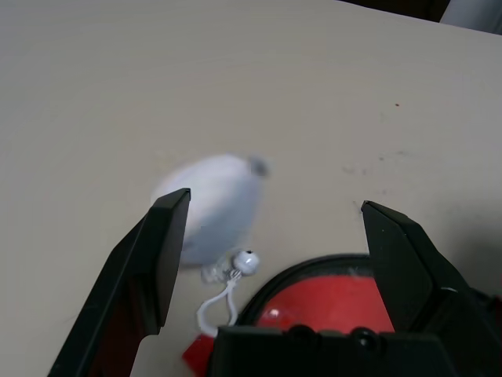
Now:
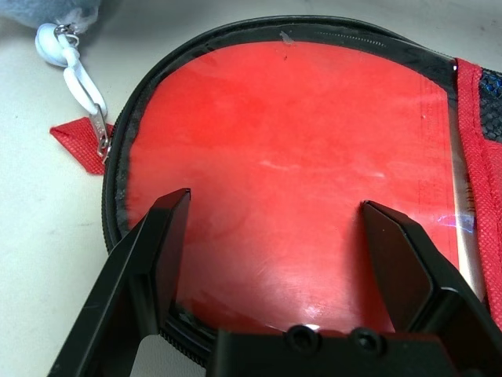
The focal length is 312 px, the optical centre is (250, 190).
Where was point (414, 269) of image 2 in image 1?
on the gripper
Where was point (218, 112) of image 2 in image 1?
hidden
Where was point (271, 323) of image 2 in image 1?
out of view
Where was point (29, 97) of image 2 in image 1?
hidden
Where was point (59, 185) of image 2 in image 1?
out of view
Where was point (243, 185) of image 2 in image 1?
out of view
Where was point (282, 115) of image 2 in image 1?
hidden
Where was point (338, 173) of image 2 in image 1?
out of view
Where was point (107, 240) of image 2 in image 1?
out of view
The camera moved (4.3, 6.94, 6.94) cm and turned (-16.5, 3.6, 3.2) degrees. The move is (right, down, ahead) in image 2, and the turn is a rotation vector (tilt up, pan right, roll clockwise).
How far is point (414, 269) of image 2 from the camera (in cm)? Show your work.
Match in image 1: it moves with the camera, so can't triangulate
Depth by eye ≈ 8.8 cm
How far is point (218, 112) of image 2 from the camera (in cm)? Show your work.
Match in image 1: hidden, so can't triangulate
Depth by eye ≈ 14.6 cm
